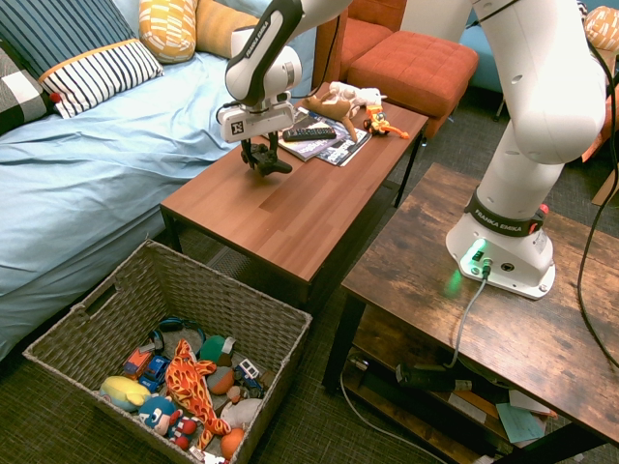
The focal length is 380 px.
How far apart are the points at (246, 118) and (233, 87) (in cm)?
17.4
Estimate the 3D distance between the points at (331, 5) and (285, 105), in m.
0.346
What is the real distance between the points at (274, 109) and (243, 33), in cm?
19.6
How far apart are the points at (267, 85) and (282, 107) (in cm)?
20.7
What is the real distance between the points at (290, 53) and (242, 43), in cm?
10.9
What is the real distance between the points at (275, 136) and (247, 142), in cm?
8.1
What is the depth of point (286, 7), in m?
0.636
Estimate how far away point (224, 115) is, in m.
0.915
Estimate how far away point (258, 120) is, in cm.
96.2
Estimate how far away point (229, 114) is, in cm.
91.5
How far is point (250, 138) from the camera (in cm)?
98.4
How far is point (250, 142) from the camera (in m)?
0.990
